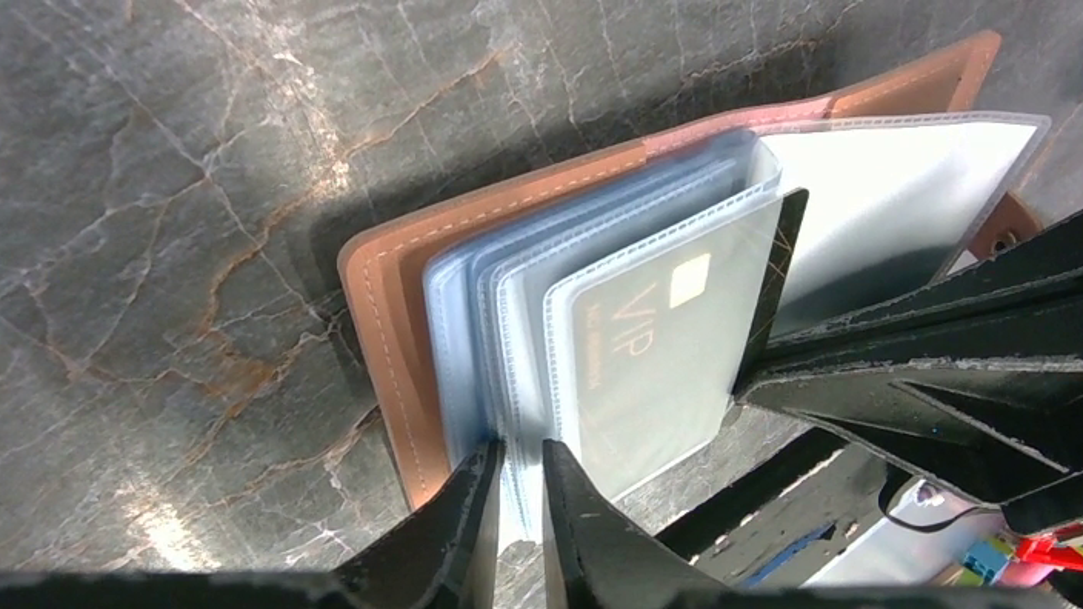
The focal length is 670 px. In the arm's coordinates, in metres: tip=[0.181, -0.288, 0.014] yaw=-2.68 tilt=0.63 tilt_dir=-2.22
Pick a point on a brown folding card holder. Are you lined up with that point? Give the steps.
Brown folding card holder: pixel (934, 85)
Going straight down, the gripper lands at: (495, 431)
Error right in the image ≈ 0.100 m
Error up in the image ≈ 0.069 m
Image right, in the arm's axes = (cos(yaw), sin(yaw)) = (cos(-2.68), sin(-2.68)) = (-0.895, -0.445)
Image up, in the arm's axes = (-sin(yaw), cos(yaw)) = (0.445, -0.895)
Move = error right × image right + error up × image up = 0.100 × (-0.895, -0.445) + 0.069 × (0.445, -0.895) = (-0.059, -0.106) m
Goal = tip + move = (0.181, -0.288) + (-0.059, -0.106) = (0.122, -0.394) m
Length of the move = √((-0.059)² + (-0.106)²) = 0.121 m
Lined up (within 0.02 m)? 0.121 ≥ 0.02, so no
